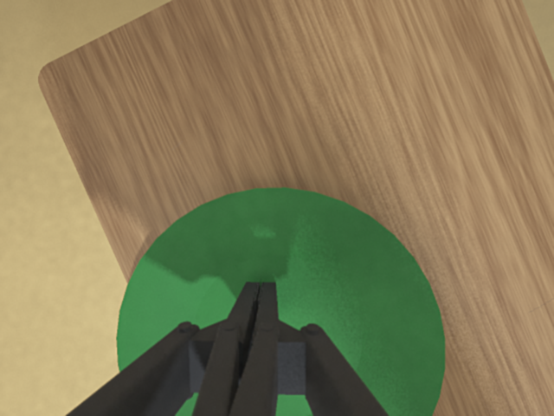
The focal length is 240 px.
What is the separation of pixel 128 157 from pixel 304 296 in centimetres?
12.1

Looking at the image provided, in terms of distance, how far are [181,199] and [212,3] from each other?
104mm

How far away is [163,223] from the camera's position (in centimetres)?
13.5

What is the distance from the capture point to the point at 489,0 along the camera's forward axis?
0.395 ft

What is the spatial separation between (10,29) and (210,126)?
0.125 metres

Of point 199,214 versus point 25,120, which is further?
point 25,120

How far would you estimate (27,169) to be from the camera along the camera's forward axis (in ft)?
0.456

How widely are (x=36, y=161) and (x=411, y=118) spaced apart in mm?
206

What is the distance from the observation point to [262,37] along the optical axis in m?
0.127

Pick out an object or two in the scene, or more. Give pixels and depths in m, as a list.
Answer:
- plate [312,280]: 0.128 m

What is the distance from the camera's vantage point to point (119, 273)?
139 mm

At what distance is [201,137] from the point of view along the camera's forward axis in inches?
5.17

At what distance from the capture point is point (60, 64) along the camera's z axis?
13.3 cm

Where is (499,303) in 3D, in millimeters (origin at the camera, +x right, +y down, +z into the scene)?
(116, 50, 127)

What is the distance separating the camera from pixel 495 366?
0.422 ft

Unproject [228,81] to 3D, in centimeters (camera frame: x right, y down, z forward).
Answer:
(-2.5, -6.7, 12.9)
